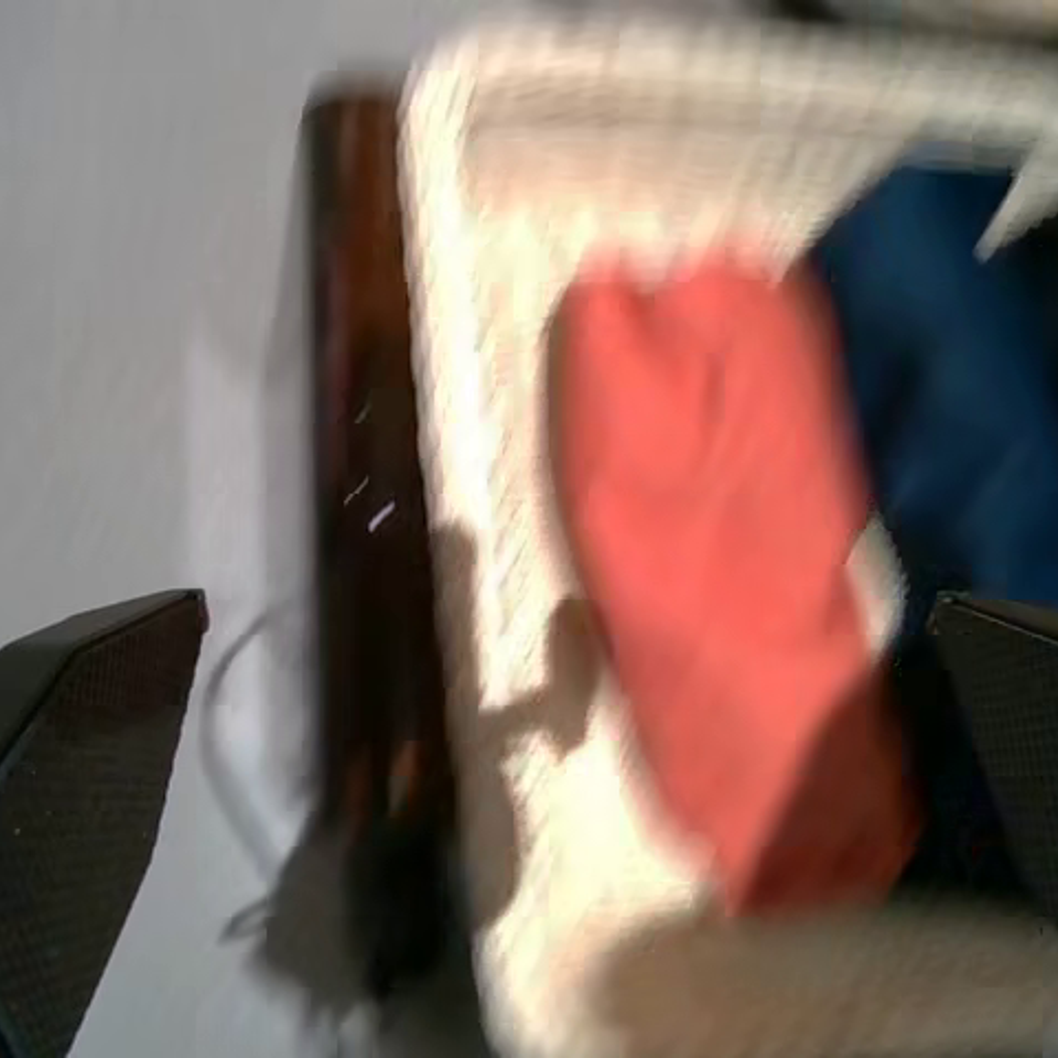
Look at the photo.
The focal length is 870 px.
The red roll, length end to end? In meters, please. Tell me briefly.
0.225 m.
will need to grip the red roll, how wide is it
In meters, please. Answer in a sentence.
It measures about 0.088 m.
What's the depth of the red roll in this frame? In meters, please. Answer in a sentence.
I'd say 0.294 m.
